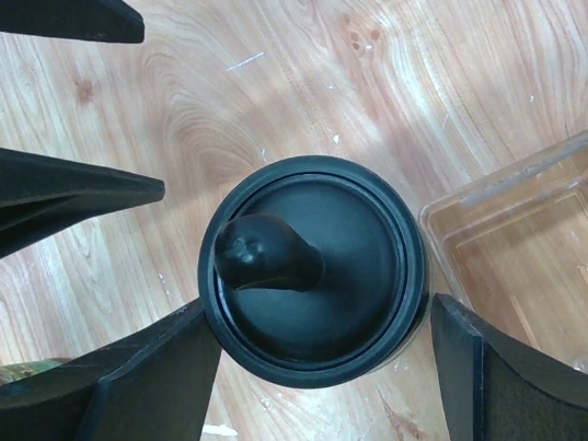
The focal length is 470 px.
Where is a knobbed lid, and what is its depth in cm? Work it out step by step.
Pixel: (315, 281)
Edge pixels: (275, 162), (348, 380)
Size in pixels = sqrt((348 - 275)^2 + (380 - 162)^2) = 230 px
Physical size ≈ 6.0 cm
Distance from the camera = focal length * physical size / size in pixels = 470 * 6.0 / 230 = 12.3 cm
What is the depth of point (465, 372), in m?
0.106
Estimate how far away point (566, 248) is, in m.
0.211
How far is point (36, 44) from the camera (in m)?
0.295
